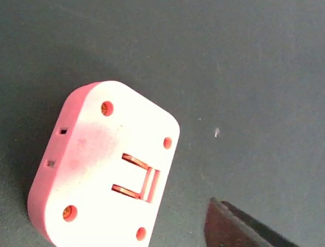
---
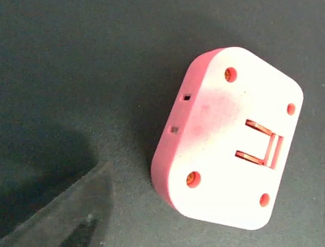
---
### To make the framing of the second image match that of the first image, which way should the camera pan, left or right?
Right.

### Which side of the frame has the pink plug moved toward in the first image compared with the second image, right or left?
Left.

